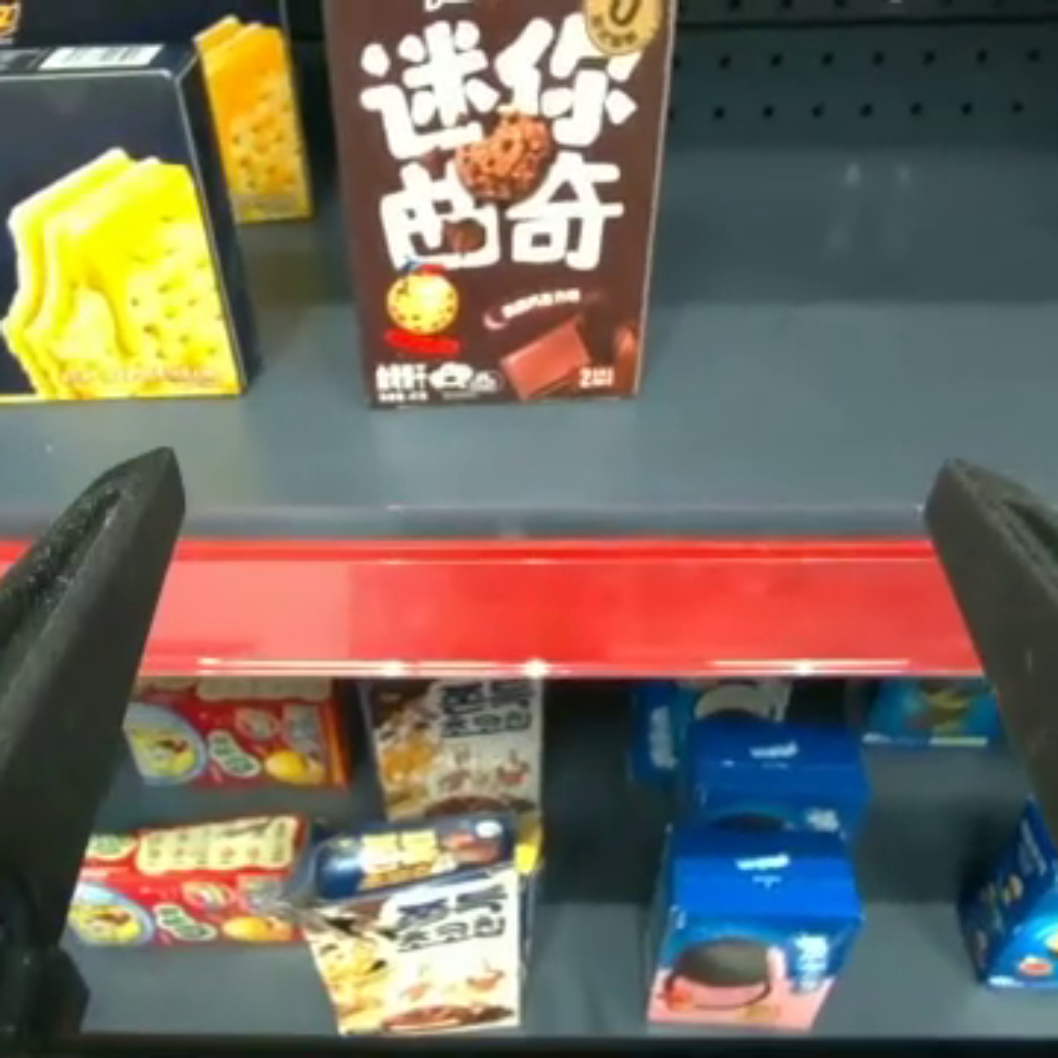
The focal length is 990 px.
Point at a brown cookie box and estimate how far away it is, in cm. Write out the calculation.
Location: (495, 192)
Edges: (342, 204), (653, 204)
Size in the image = 653 - 342 = 311 px
True size: about 8.8 cm
Depth = focal length * true size / size in the image = 990 * 8.8 / 311 = 28.0 cm
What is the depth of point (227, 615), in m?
0.29
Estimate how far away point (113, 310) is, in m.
0.30
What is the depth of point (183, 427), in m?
0.32
